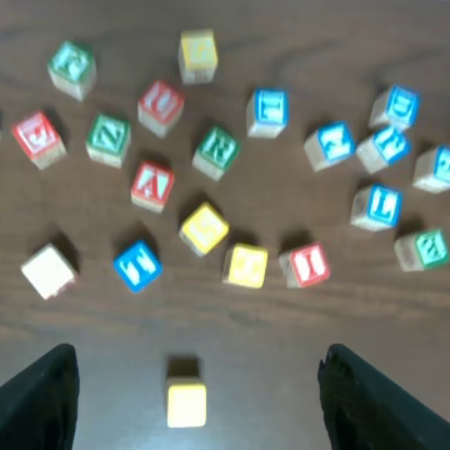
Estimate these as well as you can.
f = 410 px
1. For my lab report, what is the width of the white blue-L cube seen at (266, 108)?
0.037m
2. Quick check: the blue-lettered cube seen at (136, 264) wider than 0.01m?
yes
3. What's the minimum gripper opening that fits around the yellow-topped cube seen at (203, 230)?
0.035m
